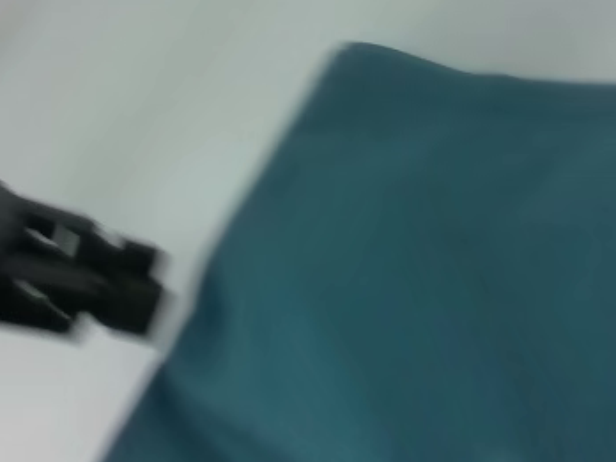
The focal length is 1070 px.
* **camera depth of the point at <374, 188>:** 0.385 metres.
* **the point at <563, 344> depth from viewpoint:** 0.312 metres.
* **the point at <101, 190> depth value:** 0.481 metres.
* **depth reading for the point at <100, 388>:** 0.410 metres.
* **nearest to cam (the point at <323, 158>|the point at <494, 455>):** The point at <494, 455>.
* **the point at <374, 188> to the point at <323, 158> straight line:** 0.034 metres.
